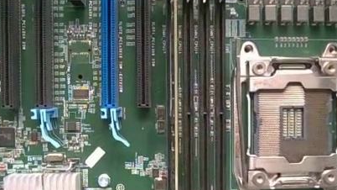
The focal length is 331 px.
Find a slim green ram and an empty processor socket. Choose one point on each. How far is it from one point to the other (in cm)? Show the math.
Slim green ram: pixel (175, 92), depth ≈ 20.6 cm
Empty processor socket: pixel (288, 120), depth ≈ 21.3 cm
Offset across the image ≈ 7.5 cm
Depth offset = 21.3 - 20.6 = 0.7 cm
Distance = √(offset across the image² + depth offset²) = √(7.5² + 0.7²) = 7.5 cm
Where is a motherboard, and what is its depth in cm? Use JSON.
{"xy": [84, 78], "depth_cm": 20.8}
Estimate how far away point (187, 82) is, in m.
0.209
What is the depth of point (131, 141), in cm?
21.0
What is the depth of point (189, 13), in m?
0.204
